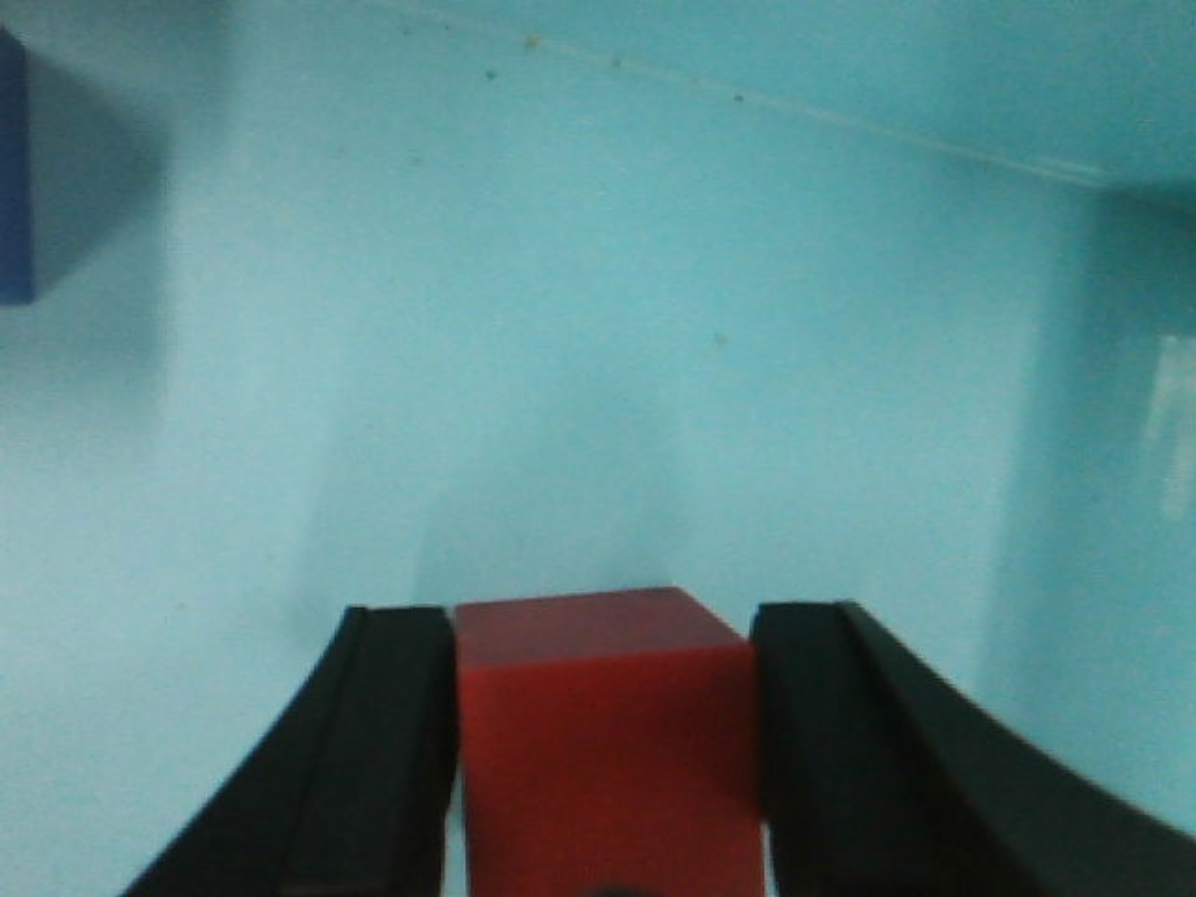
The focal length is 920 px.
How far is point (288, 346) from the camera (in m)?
0.138
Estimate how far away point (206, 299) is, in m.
0.135
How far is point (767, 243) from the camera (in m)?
0.153
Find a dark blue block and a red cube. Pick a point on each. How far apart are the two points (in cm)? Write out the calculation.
Dark blue block: at (14, 66), depth ~ 12.3 cm
Red cube: at (608, 705), depth ~ 10.8 cm
Offset in the image plane ~ 11.3 cm
Depth offset = 12.3 - 10.8 = 1.5 cm
Distance = sqrt(offset in the image plane**2 + depth offset**2) = sqrt(11.3**2 + 1.5**2) = 11.4 cm
